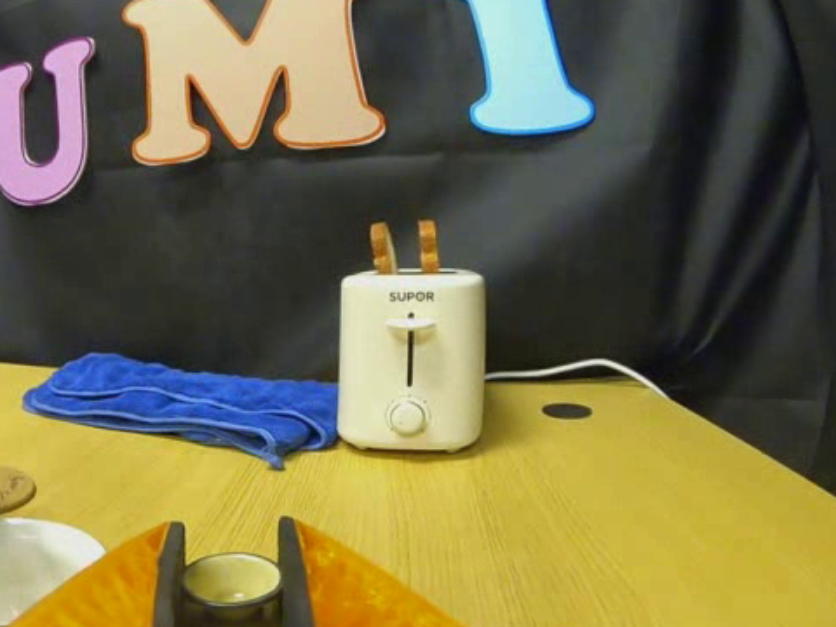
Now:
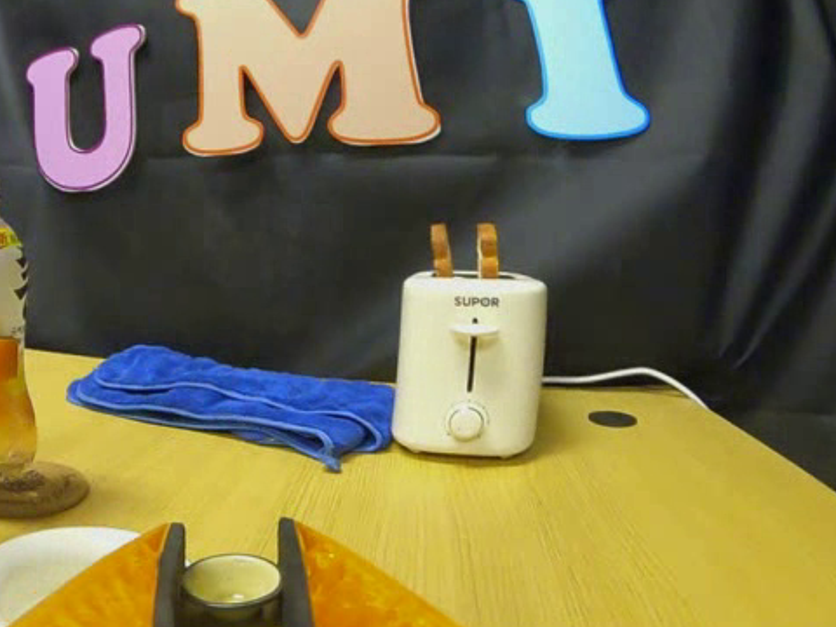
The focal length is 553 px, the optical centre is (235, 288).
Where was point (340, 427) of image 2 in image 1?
[284, 426]
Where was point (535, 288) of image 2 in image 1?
[473, 281]
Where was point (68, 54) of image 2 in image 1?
[22, 69]
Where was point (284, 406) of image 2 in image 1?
[230, 407]
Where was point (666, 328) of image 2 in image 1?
[620, 319]
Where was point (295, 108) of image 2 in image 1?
[241, 115]
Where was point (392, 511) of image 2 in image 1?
[333, 507]
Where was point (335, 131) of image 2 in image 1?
[280, 136]
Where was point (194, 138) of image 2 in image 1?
[142, 148]
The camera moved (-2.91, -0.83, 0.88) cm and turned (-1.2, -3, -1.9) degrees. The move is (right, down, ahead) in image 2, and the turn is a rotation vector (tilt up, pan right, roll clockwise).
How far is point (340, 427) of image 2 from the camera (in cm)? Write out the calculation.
Same point in image 1: (284, 426)
Lens distortion: too large to triangulate
Depth ~ 47.9 cm
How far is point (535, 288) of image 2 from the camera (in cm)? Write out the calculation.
Same point in image 1: (473, 281)
Lens distortion: too large to triangulate
Depth ~ 41.0 cm
